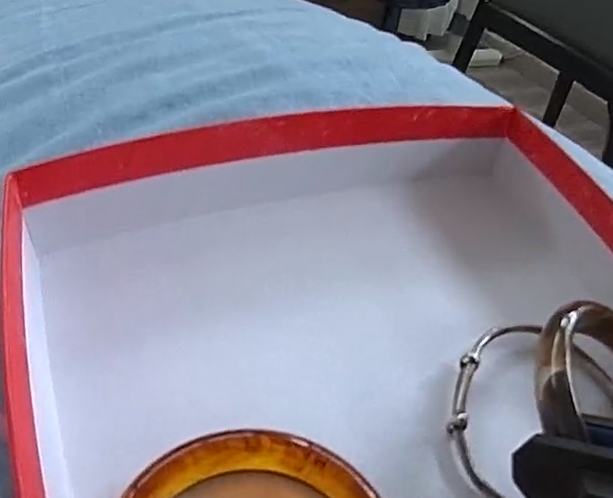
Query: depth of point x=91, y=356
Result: approximately 165 millimetres
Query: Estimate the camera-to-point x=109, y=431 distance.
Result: approximately 146 millimetres
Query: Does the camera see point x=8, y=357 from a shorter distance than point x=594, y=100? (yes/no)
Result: yes
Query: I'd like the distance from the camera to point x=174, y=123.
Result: approximately 267 millimetres
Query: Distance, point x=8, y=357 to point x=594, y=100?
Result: approximately 1833 millimetres
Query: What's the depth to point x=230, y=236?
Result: approximately 208 millimetres
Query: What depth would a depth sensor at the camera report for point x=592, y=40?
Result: approximately 794 millimetres
